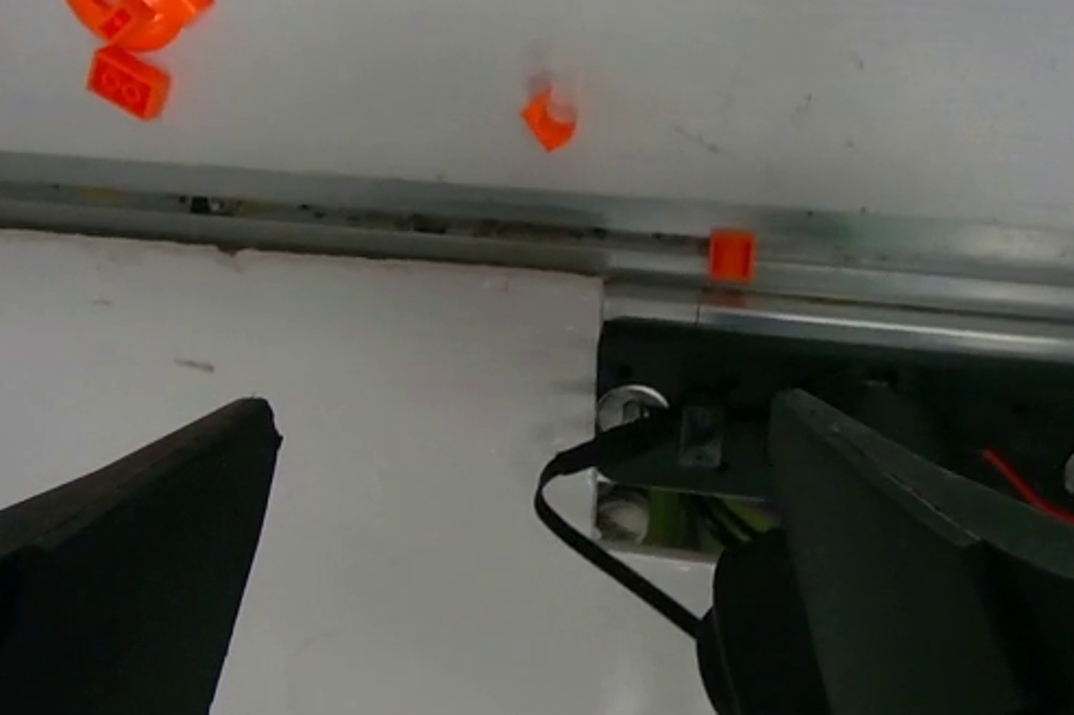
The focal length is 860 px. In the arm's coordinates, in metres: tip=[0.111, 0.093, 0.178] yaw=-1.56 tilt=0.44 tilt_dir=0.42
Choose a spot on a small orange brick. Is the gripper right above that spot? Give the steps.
Small orange brick: pixel (123, 79)
Where the gripper would land: (625, 145)
Gap right in the picture ≈ -0.174 m
Gap up in the picture ≈ 0.020 m
Picture right, in the arm's axes = (cos(yaw), sin(yaw)) = (cos(-1.56), sin(-1.56)) = (0.011, -1.000)
Picture up, in the arm's axes = (-sin(yaw), cos(yaw)) = (1.000, 0.011)
Move = gap right · picture right + gap up · picture up = -0.174 · (0.011, -1.000) + 0.020 · (1.000, 0.011) = (0.018, 0.174) m
Goal = tip + move = (0.111, 0.093) + (0.018, 0.174) = (0.129, 0.267) m
Length of the move = √(0.018² + 0.174²) = 0.175 m
Lined up (within 0.02 m)? 0.175 ≥ 0.02, so no
